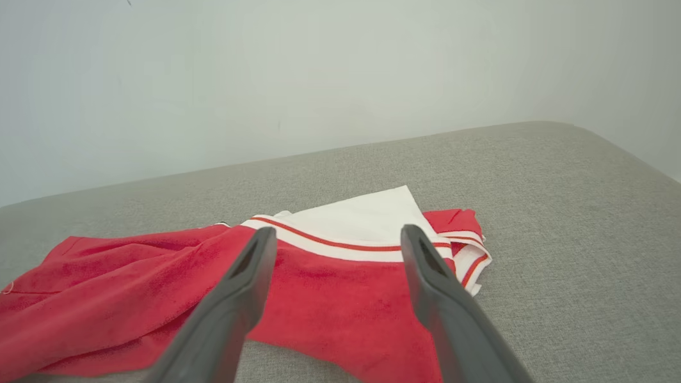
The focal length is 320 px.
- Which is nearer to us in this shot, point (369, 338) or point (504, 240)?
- point (369, 338)
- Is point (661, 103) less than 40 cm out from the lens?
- no
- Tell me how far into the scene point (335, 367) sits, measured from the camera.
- 19.1 cm
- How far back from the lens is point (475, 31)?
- 55.6 cm
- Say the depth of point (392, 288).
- 18.8 cm
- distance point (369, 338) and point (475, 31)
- 56.8 cm
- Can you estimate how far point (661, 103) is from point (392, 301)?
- 77.6 cm
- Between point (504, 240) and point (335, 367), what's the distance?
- 17.2 cm
